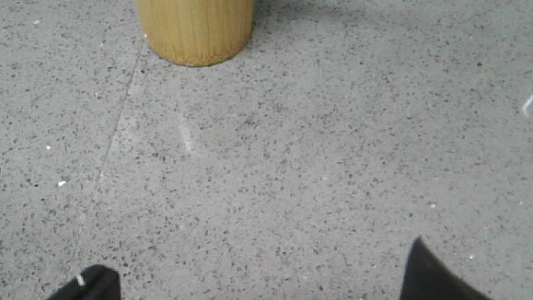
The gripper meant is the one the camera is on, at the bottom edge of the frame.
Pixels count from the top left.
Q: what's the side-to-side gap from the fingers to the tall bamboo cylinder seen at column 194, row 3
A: It comes to 3.7 cm left.
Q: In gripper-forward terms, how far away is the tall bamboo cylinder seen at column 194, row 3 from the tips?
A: 18.3 cm from the fingertips.
